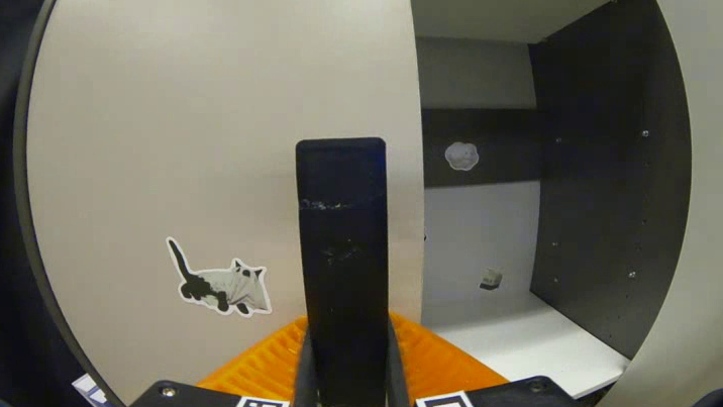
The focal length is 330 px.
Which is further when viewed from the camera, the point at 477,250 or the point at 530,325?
the point at 477,250

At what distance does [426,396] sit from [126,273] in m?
0.18

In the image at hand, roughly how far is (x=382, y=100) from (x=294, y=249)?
0.297 ft

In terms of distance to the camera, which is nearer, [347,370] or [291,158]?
[347,370]

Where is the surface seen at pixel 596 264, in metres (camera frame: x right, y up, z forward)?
(0.288, -0.098, 0.317)

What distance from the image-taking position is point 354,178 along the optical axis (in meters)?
0.11

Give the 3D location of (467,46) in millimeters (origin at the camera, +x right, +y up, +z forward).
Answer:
(162, 259, 410)

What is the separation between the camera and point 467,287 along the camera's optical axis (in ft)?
1.58

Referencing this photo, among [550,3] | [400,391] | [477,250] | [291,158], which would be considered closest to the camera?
[400,391]

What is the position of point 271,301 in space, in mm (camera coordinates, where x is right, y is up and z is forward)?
(-46, -60, 158)

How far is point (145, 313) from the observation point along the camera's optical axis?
6.36 inches

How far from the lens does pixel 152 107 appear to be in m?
0.14

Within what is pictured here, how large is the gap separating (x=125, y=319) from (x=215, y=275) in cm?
9.6

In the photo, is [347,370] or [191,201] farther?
[191,201]

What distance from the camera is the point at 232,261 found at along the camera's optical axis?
154mm

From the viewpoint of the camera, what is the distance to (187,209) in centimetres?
14.9

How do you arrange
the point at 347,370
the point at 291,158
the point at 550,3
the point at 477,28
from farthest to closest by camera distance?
1. the point at 477,28
2. the point at 550,3
3. the point at 291,158
4. the point at 347,370

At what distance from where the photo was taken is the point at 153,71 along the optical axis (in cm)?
13.6

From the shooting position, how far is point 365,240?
11.2 centimetres

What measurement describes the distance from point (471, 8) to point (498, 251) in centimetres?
39.3

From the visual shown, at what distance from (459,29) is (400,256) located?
38.4 centimetres

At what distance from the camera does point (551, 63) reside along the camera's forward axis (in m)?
0.35

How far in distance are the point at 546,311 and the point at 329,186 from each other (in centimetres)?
46.0
